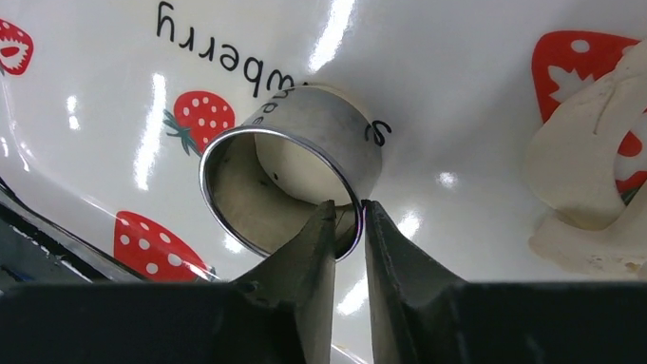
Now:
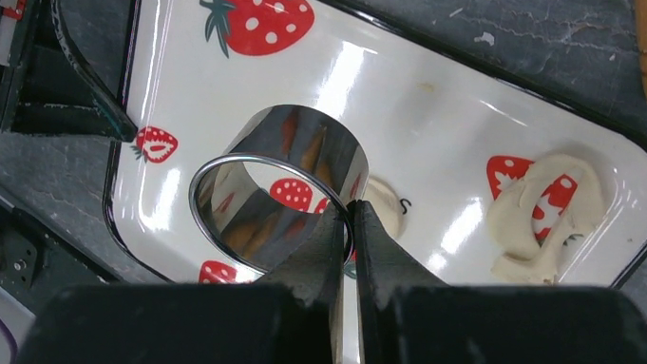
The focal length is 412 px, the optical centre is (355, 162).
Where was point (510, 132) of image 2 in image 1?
out of view
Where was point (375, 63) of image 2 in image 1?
out of view
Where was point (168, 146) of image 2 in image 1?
[23, 48]
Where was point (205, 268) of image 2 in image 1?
[121, 221]
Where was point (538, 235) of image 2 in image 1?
[622, 184]
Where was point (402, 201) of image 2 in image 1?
[376, 124]
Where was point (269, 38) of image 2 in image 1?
out of view
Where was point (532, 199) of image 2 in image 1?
[623, 118]
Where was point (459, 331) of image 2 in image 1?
on the gripper
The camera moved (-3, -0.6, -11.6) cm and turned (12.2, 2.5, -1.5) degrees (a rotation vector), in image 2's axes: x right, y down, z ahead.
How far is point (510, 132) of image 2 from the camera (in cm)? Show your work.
In image 1: out of view, so can't triangulate
Depth by eye ≈ 23.4 cm
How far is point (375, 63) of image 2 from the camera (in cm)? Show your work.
In image 1: out of view, so can't triangulate
Depth by eye ≈ 24.9 cm
